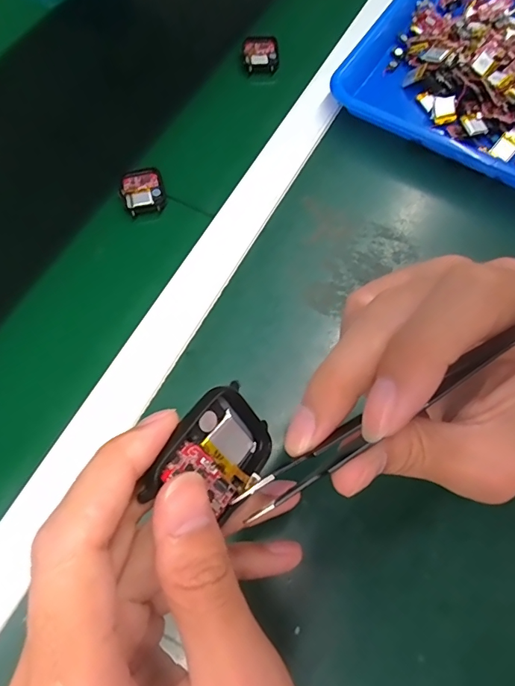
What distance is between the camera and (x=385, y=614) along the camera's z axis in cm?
26.5

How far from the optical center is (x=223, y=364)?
327mm

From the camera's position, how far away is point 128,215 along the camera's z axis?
0.38 metres

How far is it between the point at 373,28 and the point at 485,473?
463mm

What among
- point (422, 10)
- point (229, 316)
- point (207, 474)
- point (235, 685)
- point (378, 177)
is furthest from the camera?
point (422, 10)

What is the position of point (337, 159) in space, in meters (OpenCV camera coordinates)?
(0.074, -0.170, 0.403)

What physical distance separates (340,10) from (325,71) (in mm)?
118

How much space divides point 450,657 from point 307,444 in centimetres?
21.9

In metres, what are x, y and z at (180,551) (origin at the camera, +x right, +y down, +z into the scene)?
(-0.022, 0.060, 0.126)

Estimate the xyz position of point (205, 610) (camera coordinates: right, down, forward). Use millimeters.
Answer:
(-14, 74, 120)

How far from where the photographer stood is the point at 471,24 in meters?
0.43

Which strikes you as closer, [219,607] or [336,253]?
[219,607]

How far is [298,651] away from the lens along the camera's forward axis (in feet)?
0.85

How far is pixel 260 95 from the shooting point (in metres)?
0.45

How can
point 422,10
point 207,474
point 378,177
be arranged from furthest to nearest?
point 422,10 > point 378,177 > point 207,474

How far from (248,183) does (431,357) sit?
36.3 centimetres

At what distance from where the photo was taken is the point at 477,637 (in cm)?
26.3

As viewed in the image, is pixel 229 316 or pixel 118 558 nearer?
pixel 118 558

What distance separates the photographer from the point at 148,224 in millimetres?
378

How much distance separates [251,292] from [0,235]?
11.05 inches

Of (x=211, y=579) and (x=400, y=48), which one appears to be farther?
(x=400, y=48)

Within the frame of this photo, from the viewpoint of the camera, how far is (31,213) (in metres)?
0.45
